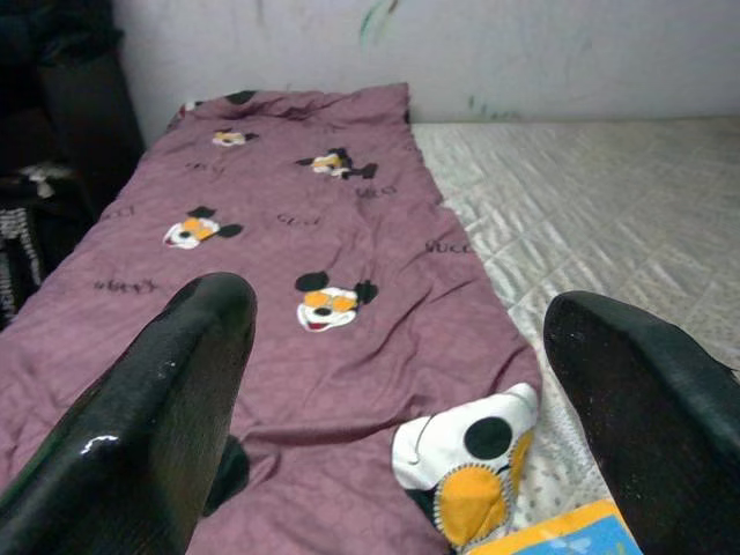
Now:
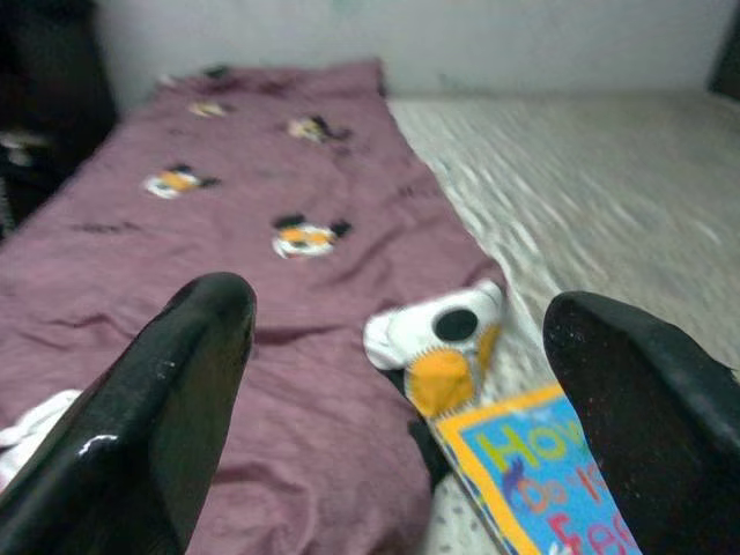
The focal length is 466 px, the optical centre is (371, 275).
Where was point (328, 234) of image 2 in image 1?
[353, 298]
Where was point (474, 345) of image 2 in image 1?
[507, 459]
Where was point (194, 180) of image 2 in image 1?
[215, 227]
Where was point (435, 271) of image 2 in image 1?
[464, 354]
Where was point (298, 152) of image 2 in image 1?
[322, 192]
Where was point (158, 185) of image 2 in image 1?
[179, 233]
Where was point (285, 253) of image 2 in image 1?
[307, 323]
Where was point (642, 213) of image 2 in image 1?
[683, 274]
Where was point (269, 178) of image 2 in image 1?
[292, 226]
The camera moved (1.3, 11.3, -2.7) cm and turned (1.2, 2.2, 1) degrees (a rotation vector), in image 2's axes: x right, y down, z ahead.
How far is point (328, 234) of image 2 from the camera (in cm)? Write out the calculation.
Match in image 1: (353, 298)
Lens distortion: small
Without the rotation = (353, 298) rotated by (-1.2, -2.2, -1) degrees = (336, 308)
Disparity in y = 308 - 234 = 74 px
Pixels from centre = 308 - 275 = 33 px
Depth = (focal length × move down - pixels from centre × move ahead) / disparity = (466 × 11.3 - 33 × (-2.7)) / 74 = (5265.8 - (-89.1)) / 74 = 5354.9 / 74 = 72.4 cm
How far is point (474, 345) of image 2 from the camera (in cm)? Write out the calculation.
Match in image 1: (507, 459)
Lens distortion: small
Without the rotation = (507, 459) rotated by (-1.2, -2.2, -1) degrees = (492, 466)
Disparity in y = 466 - 345 = 121 px
Pixels from centre = 466 - 275 = 191 px
Depth = (focal length × move down - pixels from centre × move ahead) / disparity = (466 × 11.3 - 191 × (-2.7)) / 121 = (5265.8 - (-515.7)) / 121 = 5781.5 / 121 = 47.8 cm
